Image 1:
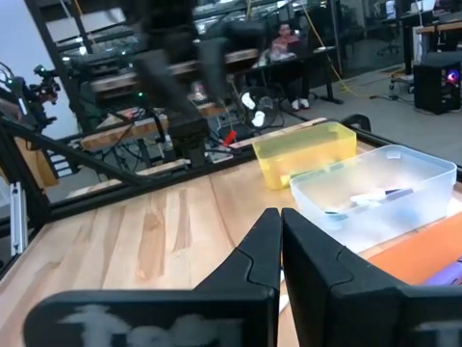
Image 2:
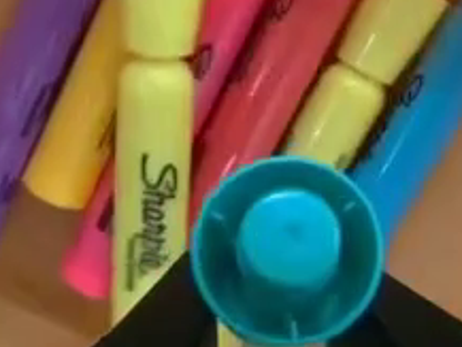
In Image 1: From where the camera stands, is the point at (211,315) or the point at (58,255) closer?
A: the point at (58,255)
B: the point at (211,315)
B
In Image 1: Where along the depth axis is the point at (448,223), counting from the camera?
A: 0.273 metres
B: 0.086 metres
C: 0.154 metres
A
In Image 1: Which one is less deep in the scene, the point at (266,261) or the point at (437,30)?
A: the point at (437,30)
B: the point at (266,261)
B
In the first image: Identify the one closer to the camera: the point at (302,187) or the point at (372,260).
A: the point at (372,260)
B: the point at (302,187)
A
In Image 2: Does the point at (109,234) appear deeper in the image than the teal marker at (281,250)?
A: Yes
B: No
A
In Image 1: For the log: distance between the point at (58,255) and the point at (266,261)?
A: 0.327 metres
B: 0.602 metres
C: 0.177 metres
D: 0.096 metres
B
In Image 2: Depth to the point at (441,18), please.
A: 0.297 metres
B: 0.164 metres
B
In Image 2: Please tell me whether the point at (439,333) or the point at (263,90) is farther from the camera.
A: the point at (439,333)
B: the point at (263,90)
B
